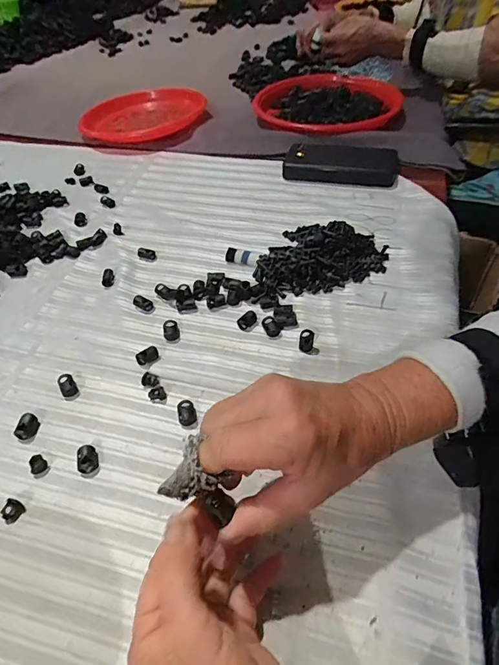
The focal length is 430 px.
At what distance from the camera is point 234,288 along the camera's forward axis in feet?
1.46

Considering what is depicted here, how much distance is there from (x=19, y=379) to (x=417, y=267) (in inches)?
16.05

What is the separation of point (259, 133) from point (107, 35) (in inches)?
26.36

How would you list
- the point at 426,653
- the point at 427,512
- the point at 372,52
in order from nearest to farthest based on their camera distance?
the point at 426,653 → the point at 427,512 → the point at 372,52

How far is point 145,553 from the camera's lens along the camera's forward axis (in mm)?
289

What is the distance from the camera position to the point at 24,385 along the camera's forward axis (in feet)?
1.27

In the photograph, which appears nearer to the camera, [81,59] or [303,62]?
[303,62]

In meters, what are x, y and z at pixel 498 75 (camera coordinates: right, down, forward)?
(0.334, -0.344, 0.572)

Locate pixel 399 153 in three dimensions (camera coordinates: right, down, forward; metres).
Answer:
(0.198, -0.237, 0.564)

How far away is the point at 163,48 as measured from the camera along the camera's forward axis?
3.252 ft

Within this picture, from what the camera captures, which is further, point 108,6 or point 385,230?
point 108,6

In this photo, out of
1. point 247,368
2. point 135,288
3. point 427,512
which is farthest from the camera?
point 135,288

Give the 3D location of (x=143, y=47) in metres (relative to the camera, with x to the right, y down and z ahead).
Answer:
(-0.252, -0.676, 1.011)

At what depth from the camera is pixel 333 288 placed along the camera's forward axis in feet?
1.45

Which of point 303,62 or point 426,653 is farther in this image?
point 303,62

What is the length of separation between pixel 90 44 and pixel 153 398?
3.390 ft

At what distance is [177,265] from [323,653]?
385 mm

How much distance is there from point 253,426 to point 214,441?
0.92 inches

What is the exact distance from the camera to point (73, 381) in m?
0.39

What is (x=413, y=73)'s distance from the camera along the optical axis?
0.62 metres

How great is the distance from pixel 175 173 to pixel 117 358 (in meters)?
0.34

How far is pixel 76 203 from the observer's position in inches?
23.09

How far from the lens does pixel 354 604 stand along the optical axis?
0.852 feet
